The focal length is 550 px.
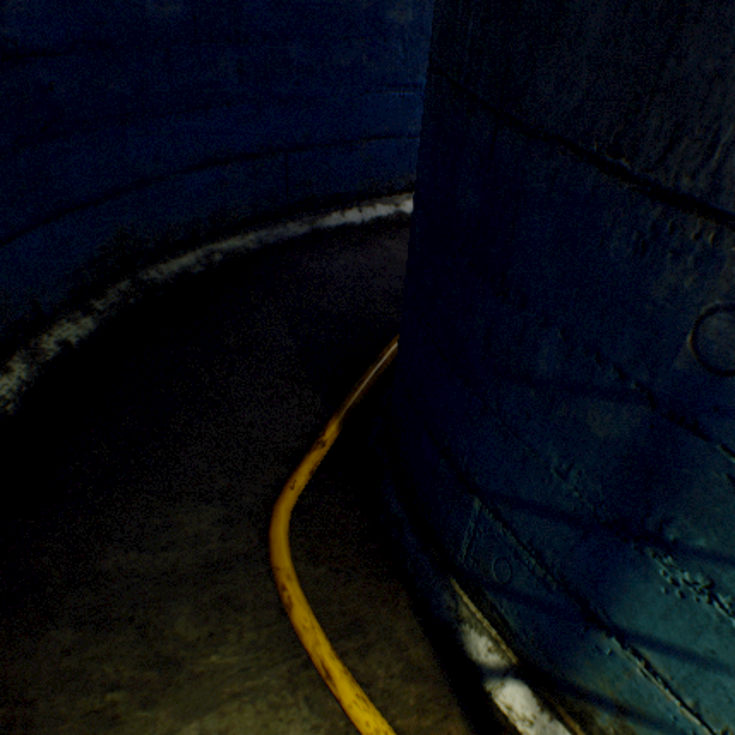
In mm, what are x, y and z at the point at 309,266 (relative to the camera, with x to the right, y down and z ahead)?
(-381, -687, 4010)

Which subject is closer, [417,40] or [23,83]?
[23,83]

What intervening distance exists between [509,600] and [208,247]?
307 cm

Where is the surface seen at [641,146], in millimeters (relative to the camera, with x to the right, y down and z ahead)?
(453, -359, 891)

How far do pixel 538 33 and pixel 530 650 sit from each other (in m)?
1.58

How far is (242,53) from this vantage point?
3481 mm

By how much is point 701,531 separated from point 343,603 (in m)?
1.34

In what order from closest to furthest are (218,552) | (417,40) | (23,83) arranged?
1. (218,552)
2. (23,83)
3. (417,40)

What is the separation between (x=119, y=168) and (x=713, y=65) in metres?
3.06

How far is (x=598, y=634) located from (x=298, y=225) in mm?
3622

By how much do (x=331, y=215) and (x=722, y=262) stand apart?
3.85m

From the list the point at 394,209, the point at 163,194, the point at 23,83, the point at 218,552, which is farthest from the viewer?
the point at 394,209

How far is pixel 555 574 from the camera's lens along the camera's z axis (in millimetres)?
1359

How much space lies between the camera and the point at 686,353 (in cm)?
90

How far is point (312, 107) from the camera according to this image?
394cm

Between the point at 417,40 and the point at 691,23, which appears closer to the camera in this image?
the point at 691,23

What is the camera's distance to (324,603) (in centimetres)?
195

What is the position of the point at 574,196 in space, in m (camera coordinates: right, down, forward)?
(0.39, -0.32, 1.03)

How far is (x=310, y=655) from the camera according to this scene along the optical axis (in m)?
1.75

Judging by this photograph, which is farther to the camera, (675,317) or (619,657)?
(619,657)

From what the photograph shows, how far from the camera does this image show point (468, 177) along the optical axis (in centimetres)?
135

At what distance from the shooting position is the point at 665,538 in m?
1.04

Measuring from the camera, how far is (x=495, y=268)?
4.25 feet
